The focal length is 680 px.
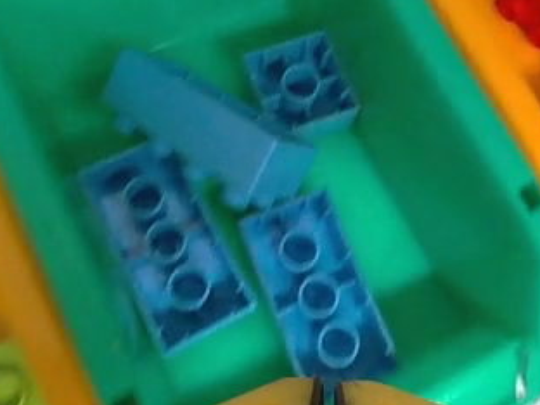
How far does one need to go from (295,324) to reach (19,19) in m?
0.123

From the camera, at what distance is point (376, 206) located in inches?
9.69

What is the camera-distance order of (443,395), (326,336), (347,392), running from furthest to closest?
1. (326,336)
2. (443,395)
3. (347,392)

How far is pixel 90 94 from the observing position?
0.246 metres

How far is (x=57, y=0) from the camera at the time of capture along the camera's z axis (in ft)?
0.646

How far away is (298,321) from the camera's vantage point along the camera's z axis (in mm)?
215

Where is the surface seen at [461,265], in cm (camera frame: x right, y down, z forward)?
(6.3, 2.1, 21.9)

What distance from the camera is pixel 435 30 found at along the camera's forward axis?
0.181 meters

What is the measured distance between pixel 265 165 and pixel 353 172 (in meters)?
0.064

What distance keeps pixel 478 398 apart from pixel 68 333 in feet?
0.388

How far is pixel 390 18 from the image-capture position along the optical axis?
187 millimetres

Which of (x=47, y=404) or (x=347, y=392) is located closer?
(x=347, y=392)

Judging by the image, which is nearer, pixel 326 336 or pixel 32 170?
pixel 32 170

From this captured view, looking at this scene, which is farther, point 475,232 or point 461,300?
point 461,300

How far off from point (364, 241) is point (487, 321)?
51 mm

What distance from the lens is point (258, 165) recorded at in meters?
0.193

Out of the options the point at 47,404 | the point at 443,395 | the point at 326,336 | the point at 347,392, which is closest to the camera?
the point at 347,392

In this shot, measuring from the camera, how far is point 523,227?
172 millimetres

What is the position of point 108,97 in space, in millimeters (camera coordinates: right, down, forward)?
(-51, -34, 218)

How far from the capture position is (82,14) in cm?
20.9

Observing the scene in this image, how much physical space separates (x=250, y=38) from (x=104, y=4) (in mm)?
64

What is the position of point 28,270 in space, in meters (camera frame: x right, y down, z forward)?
(-0.055, 0.016, 0.160)

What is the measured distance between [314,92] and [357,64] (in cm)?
2.0
